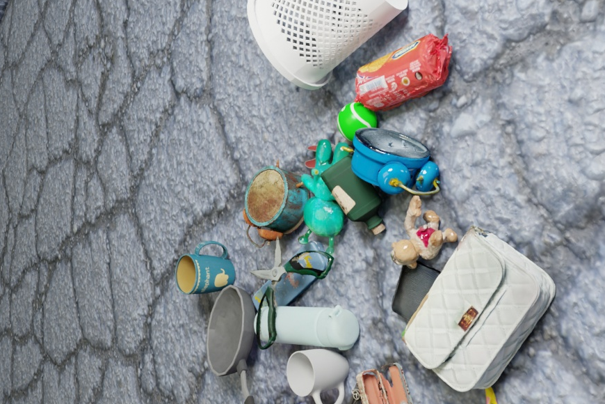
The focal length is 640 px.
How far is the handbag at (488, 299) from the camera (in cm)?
84.4
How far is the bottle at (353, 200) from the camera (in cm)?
102.3
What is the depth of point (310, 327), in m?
1.075
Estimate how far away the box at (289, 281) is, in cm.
118.3
